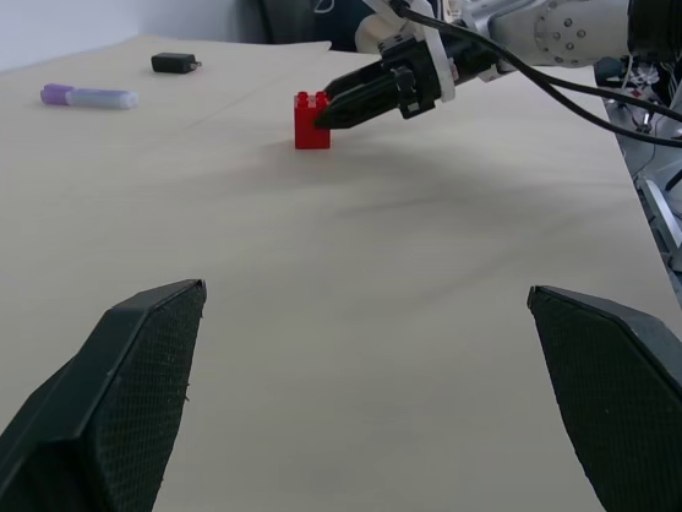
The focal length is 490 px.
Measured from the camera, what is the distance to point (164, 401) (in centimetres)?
7.7

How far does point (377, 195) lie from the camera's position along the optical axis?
361 mm

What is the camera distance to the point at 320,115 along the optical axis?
16.14 inches

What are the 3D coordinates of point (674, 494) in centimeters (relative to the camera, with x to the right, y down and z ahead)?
(4.3, 3.1, 6.1)

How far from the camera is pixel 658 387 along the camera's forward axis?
64 millimetres

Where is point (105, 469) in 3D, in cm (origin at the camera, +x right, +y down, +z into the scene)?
(-3.0, 2.7, 5.9)

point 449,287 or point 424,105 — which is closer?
point 449,287

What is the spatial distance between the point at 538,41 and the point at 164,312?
37.6 centimetres

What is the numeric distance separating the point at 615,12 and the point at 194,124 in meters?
0.385

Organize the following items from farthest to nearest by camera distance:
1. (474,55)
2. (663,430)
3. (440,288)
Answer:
1. (474,55)
2. (440,288)
3. (663,430)

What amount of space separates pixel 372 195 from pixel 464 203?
0.067 metres

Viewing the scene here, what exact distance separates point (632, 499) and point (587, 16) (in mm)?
361

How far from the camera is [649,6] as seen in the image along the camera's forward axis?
0.311 m

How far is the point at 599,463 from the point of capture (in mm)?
75

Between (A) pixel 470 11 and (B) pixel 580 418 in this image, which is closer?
(B) pixel 580 418

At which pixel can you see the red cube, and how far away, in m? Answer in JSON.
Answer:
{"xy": [311, 119], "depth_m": 0.417}

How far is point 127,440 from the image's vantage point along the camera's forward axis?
65 millimetres

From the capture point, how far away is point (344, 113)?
0.405m
